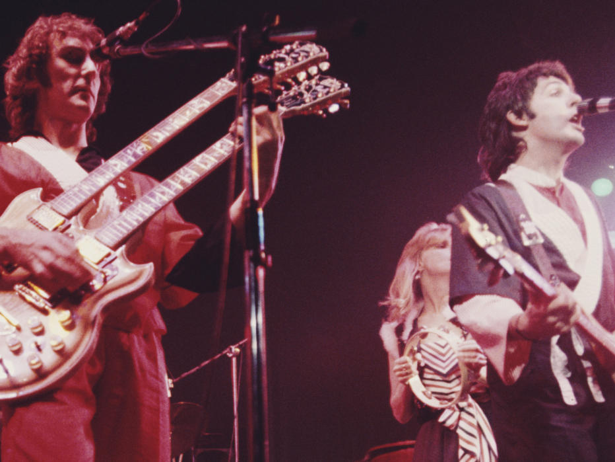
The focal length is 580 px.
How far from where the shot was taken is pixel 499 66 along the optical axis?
535 centimetres

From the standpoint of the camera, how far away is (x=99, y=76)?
8.66ft

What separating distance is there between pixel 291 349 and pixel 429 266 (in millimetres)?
2242

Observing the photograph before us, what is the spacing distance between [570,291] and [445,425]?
4.92 ft

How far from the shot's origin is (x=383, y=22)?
5370 mm

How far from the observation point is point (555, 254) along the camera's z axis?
2.25 meters

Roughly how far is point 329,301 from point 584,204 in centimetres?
380

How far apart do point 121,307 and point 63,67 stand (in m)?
1.23

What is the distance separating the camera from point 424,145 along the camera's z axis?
5.62 m

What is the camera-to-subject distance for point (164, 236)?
2.23 metres

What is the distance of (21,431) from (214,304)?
4.77 m

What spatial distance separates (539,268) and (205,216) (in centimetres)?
433

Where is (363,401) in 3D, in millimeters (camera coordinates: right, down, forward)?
(571, 1730, 5882)

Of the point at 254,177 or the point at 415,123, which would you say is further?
the point at 415,123

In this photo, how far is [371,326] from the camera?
19.6 ft

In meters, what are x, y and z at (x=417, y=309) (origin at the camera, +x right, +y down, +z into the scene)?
(0.80, 0.58, 4.25)

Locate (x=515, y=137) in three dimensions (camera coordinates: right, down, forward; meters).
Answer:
(0.95, -0.43, 2.68)

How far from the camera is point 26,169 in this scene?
6.79 feet

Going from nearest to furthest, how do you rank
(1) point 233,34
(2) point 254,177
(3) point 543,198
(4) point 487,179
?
(2) point 254,177, (1) point 233,34, (3) point 543,198, (4) point 487,179

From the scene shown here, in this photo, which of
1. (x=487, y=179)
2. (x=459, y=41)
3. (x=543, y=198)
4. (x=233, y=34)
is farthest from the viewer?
(x=459, y=41)

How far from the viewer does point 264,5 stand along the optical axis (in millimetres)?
5232

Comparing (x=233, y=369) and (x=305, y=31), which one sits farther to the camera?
(x=233, y=369)

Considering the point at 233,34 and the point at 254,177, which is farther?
the point at 233,34
